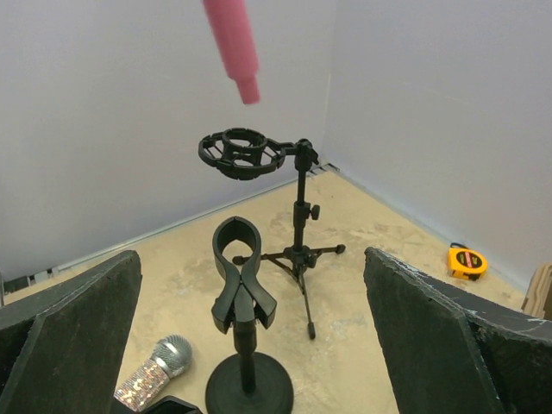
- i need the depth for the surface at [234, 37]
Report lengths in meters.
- The surface at [234, 37] sits about 0.304m away.
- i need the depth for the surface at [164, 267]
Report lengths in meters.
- The surface at [164, 267] sits about 0.644m away.
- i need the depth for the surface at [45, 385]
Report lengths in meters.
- The surface at [45, 385] sits about 0.079m away.
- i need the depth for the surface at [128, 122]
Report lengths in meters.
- The surface at [128, 122] sits about 0.641m away.
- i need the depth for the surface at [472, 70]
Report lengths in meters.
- The surface at [472, 70] sits about 0.589m away.
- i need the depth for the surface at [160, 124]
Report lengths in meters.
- The surface at [160, 124] sits about 0.676m away.
